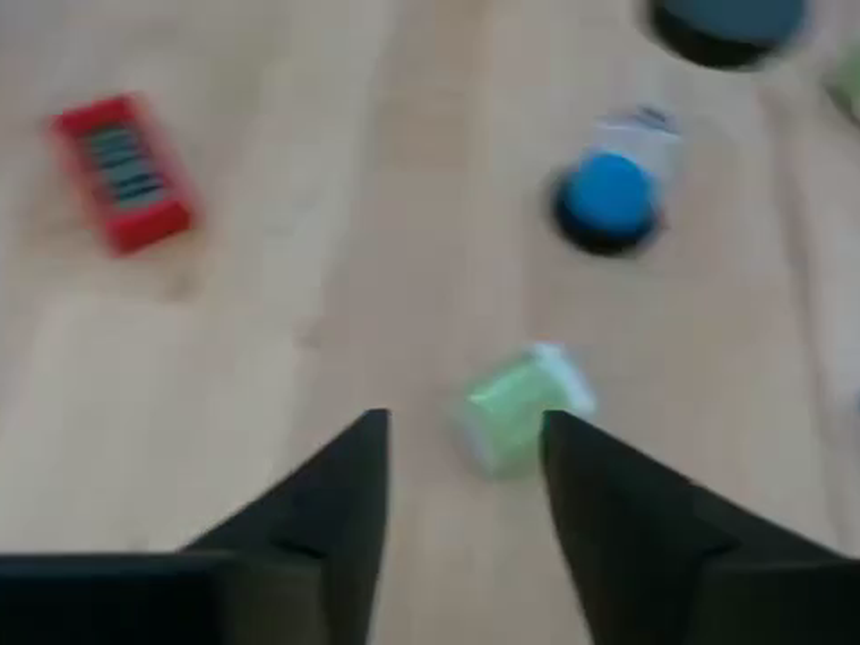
Query: If the jaws kept going straight ahead, would they pass within 0.05 m of the red timer at 110,142? (Y/N)
Result: N
Query: How far does the hand need to go straight ahead to be even with the red timer at 110,142? Measure in metres.
Result: 0.133
